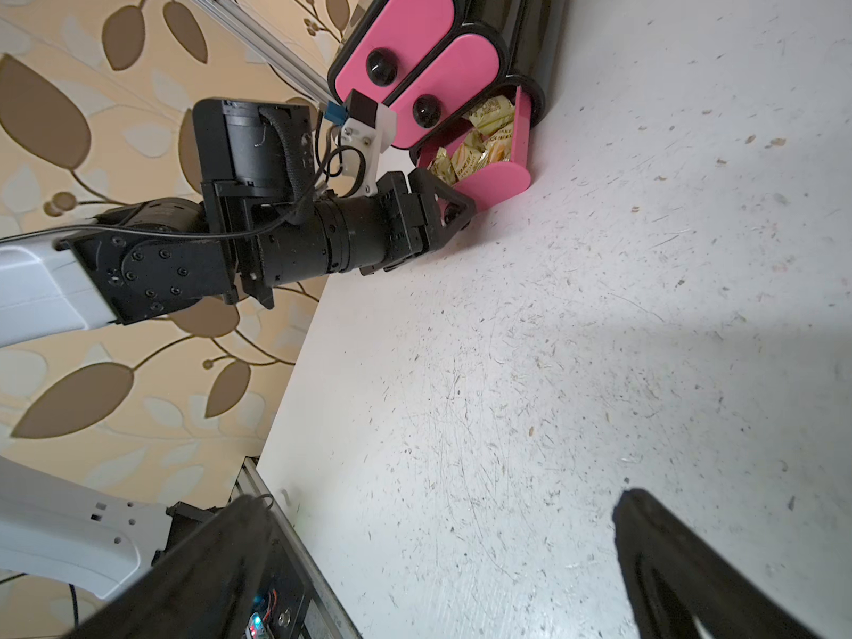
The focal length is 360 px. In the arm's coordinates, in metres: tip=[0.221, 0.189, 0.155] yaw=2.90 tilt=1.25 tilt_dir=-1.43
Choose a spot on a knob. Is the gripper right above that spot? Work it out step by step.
Knob: pixel (381, 65)
Where the gripper would land: (662, 551)
Offset right in the image ≈ -0.078 m
Offset up in the image ≈ 0.382 m
Image right, in the arm's axes = (cos(yaw), sin(yaw)) = (cos(2.90), sin(2.90)) = (-0.971, 0.239)
Image up, in the arm's axes = (-sin(yaw), cos(yaw)) = (-0.239, -0.971)
Move = offset right · image right + offset up · image up = -0.078 · (-0.971, 0.239) + 0.382 · (-0.239, -0.971) = (-0.016, -0.390) m
Target = tip + move = (0.221, 0.189) + (-0.016, -0.390) = (0.205, -0.201) m
Length of the move = √((-0.016)² + (-0.390)²) = 0.390 m
Lined up (within 0.02 m)? 0.390 ≥ 0.02, so no
